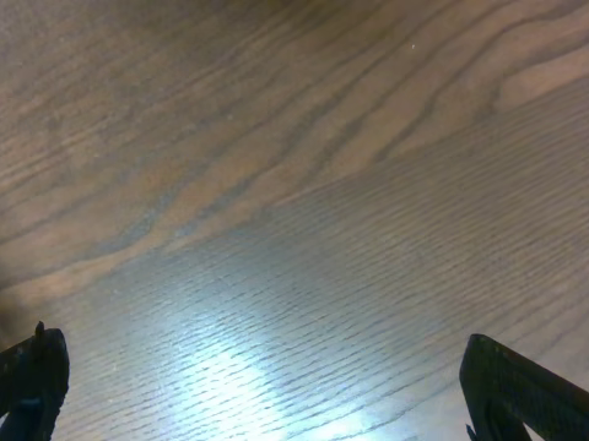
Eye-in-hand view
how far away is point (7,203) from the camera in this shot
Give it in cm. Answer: 23.9 centimetres
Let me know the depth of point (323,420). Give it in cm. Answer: 27.0 centimetres
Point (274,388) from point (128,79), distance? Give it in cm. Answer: 21.9 centimetres
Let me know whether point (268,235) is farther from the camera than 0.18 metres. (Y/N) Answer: Y
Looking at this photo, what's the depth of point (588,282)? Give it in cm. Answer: 26.6 centimetres
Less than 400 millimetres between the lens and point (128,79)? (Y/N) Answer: Y
